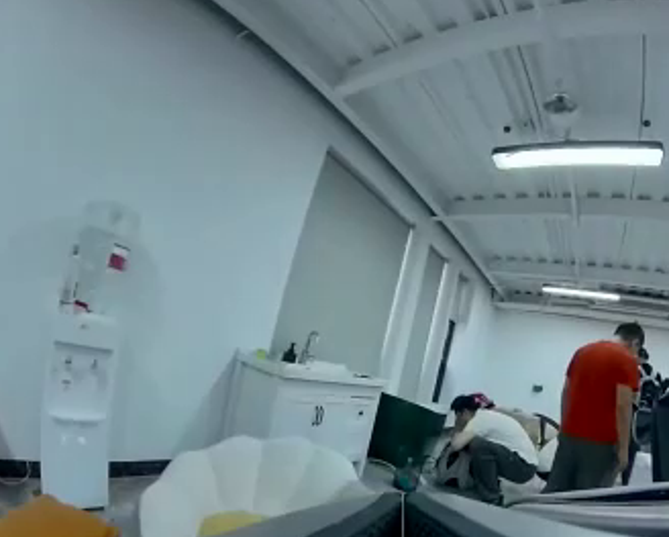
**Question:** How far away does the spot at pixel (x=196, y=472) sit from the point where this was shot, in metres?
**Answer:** 1.031 metres

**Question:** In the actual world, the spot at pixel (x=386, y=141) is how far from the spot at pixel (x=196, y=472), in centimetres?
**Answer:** 263.7 centimetres

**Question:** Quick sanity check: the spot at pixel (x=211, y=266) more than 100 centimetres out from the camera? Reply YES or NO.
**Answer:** YES

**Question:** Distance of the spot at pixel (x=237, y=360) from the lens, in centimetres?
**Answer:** 183.1 centimetres

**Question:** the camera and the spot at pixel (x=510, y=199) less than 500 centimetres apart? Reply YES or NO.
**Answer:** YES

